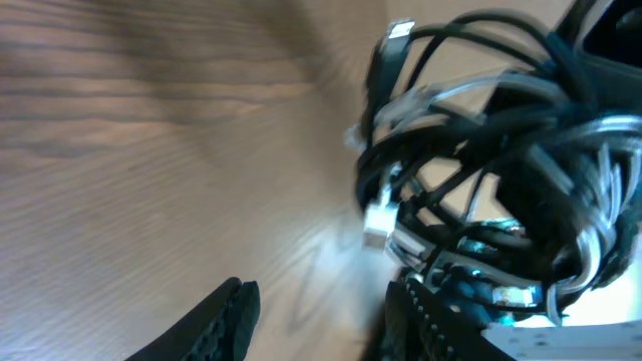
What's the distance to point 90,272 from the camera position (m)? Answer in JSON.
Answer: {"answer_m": 0.188}
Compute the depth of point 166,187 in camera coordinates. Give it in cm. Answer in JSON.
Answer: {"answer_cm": 23.8}
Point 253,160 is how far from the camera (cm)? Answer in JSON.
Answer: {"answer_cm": 32.5}
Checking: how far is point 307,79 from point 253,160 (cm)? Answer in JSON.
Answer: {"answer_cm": 17.4}
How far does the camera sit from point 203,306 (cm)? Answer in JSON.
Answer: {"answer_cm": 7.1}
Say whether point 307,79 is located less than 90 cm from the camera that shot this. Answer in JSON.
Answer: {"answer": true}
